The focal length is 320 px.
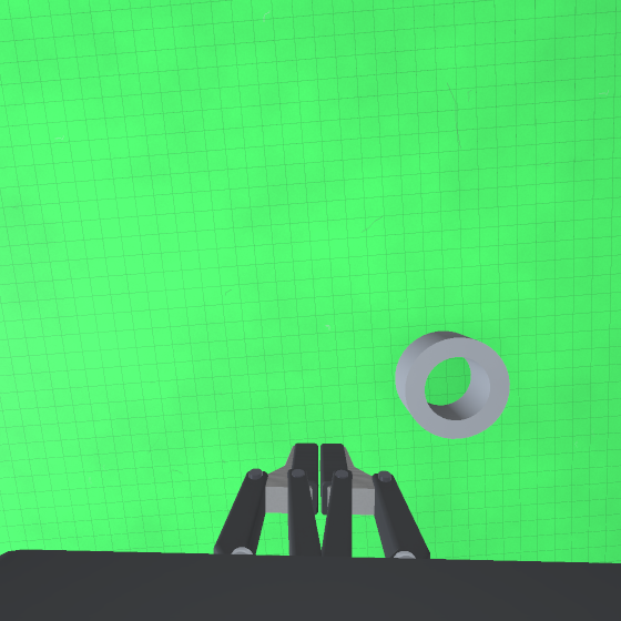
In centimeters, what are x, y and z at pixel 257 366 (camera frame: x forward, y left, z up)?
(17.7, 2.9, -3.1)

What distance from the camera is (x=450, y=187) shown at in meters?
0.167

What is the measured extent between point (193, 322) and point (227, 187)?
73 mm

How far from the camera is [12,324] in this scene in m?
0.174

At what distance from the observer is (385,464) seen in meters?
0.182

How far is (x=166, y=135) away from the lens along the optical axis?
0.164 meters

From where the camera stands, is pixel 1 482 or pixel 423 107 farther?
pixel 1 482

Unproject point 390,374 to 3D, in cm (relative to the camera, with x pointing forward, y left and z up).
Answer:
(17.7, -4.4, -3.5)

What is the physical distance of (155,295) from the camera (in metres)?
0.173

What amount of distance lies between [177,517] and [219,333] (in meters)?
0.110

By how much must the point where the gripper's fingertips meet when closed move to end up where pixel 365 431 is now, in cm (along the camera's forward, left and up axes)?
(4.0, -2.7, -0.4)

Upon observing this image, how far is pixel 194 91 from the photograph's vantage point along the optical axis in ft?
0.531

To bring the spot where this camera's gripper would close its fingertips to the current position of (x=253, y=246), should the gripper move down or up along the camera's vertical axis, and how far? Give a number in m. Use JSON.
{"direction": "up", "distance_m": 0.097}

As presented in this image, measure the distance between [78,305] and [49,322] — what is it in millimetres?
18

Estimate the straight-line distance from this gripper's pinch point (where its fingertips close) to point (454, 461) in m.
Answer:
0.090

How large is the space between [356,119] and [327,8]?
0.053 meters

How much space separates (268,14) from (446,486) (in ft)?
0.866

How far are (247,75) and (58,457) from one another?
0.750 feet

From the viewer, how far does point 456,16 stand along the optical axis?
0.158 metres

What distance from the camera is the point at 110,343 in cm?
17.5

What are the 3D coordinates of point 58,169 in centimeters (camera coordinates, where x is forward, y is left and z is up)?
(16.6, 12.9, 7.2)

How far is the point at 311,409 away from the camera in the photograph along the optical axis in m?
0.179

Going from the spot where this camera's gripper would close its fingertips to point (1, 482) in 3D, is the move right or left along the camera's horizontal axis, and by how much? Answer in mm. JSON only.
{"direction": "left", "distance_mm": 179}
